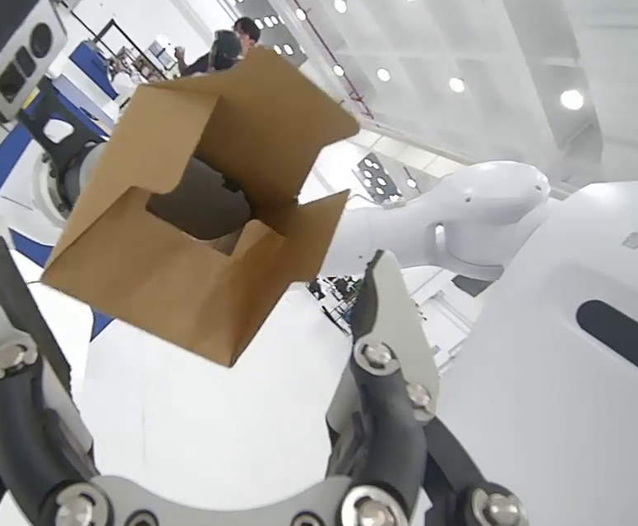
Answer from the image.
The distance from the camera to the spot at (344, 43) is 789.9 centimeters.
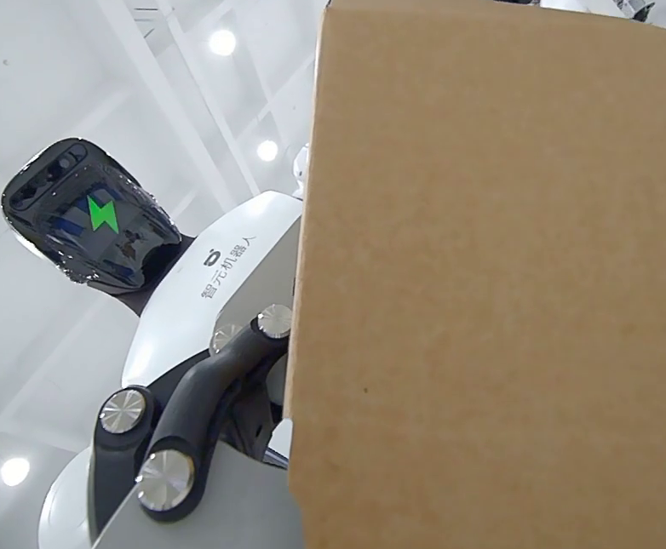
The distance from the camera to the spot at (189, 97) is 384.0 centimeters.
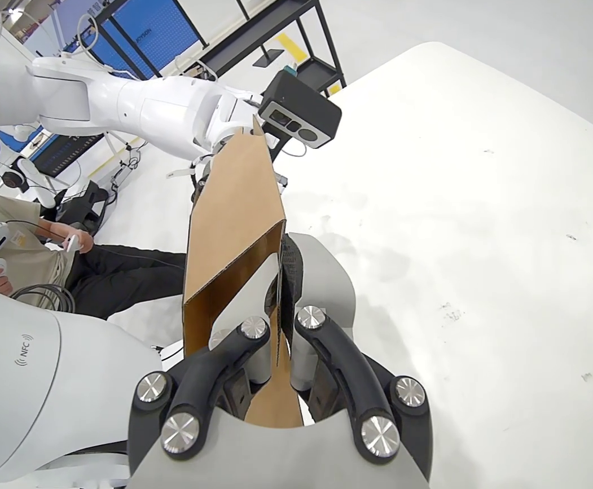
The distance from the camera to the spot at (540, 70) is 129.2 centimeters.
